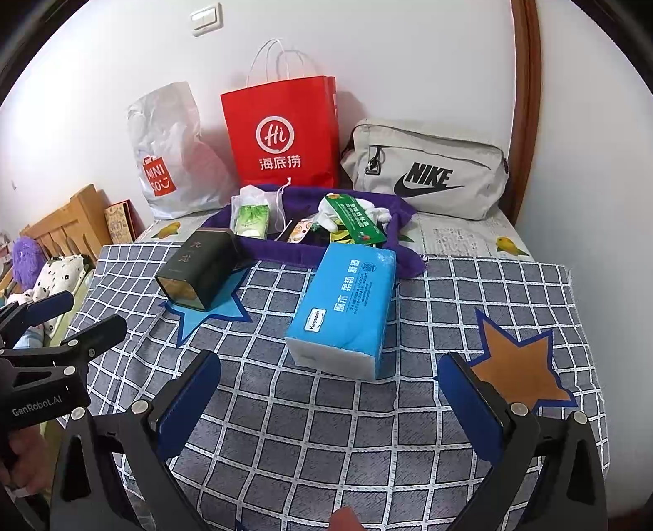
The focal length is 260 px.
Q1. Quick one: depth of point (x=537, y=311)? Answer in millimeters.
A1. 278

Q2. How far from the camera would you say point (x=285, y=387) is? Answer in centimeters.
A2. 24.1

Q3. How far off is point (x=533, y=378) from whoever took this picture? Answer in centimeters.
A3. 20.3

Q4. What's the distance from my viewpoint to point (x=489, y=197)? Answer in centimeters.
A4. 45.6

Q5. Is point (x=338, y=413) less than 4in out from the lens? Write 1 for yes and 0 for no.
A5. 0

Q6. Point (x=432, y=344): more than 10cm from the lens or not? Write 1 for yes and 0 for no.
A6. 1

